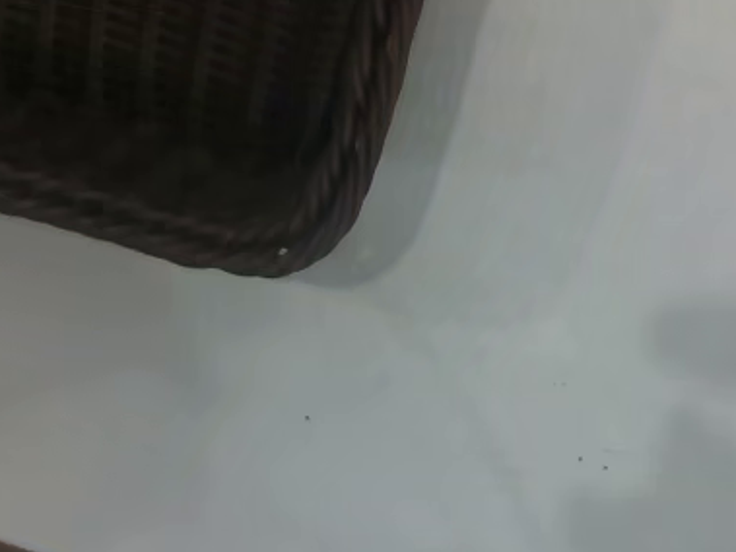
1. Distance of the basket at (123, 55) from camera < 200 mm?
Nope
